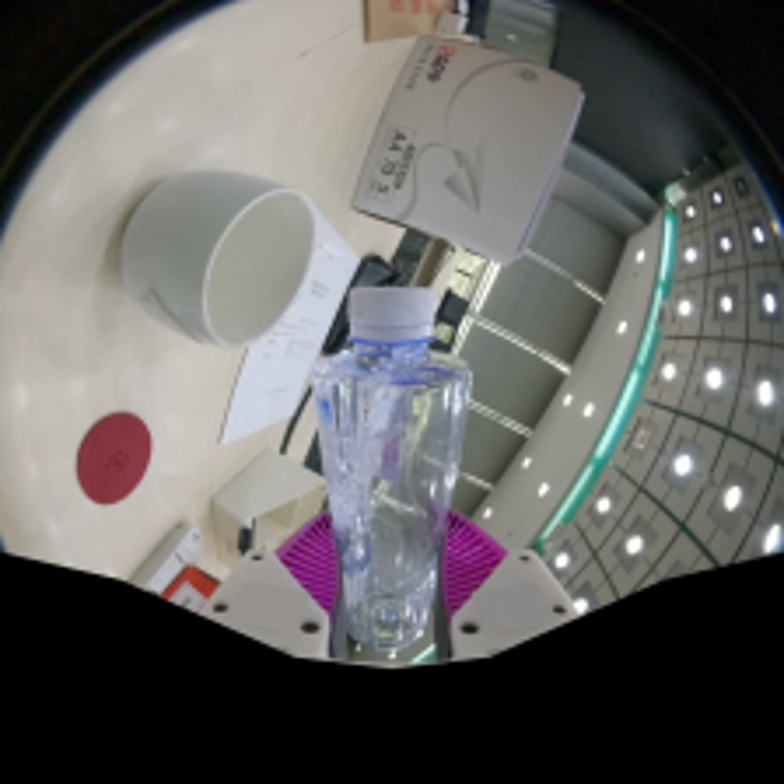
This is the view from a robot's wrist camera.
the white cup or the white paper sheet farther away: The white paper sheet.
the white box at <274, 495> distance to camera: 40.8 centimeters.
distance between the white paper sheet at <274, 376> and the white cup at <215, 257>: 32.4 centimeters.
